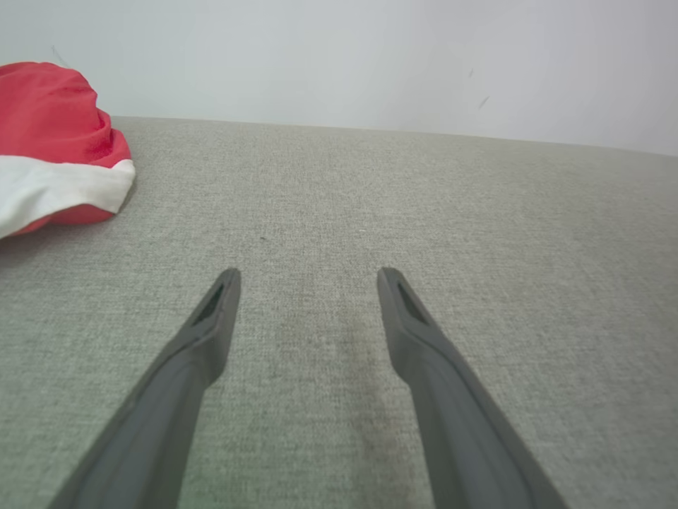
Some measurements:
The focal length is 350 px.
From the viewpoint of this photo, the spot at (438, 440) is 0.06 meters away.
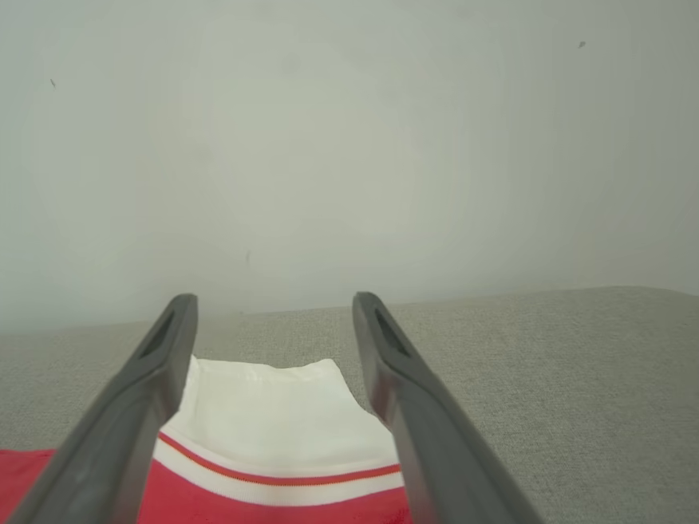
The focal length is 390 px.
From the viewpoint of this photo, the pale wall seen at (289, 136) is 0.42 meters away.
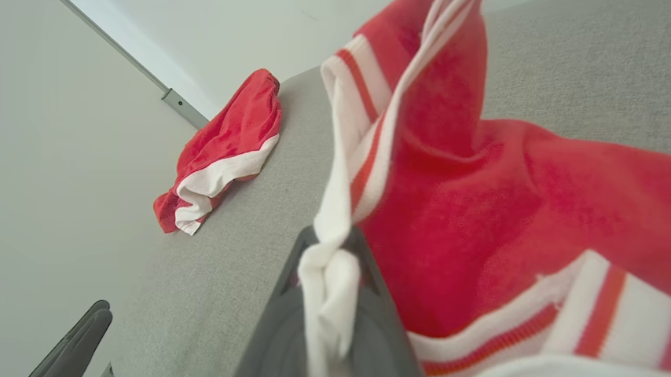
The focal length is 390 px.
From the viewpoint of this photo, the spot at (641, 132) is 0.17 meters away.
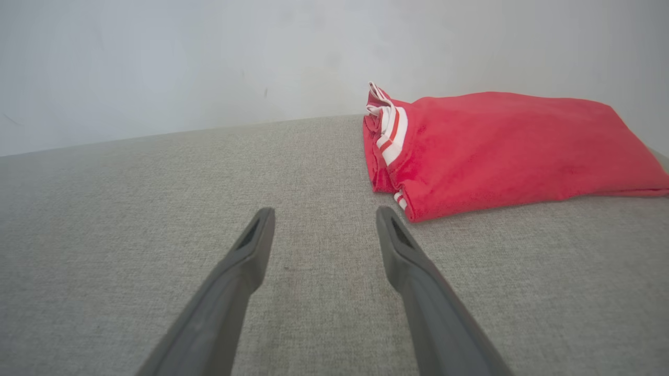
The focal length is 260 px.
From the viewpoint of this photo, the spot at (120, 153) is 0.28 meters away.
